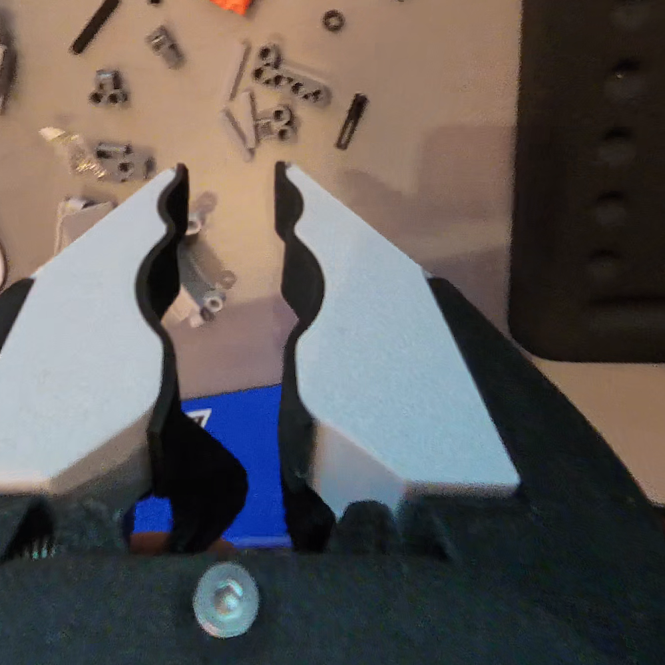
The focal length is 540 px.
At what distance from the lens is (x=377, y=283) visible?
9.6 cm

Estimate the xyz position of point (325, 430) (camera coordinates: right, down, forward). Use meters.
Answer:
(-0.002, 0.011, 0.073)

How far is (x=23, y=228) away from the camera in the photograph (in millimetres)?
247

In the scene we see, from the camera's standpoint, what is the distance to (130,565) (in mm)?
54

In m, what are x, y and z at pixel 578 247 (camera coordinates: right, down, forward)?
(0.085, -0.034, 0.211)

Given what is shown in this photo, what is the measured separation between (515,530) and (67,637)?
4.6cm

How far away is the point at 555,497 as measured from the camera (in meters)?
0.07

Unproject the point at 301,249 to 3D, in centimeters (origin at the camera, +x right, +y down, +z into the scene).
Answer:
(-0.7, -1.6, 10.1)

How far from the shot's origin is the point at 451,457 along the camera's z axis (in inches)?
2.89

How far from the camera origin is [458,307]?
9.4 centimetres

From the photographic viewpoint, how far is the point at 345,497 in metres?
0.08

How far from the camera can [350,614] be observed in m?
0.06

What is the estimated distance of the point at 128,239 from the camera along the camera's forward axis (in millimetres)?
96
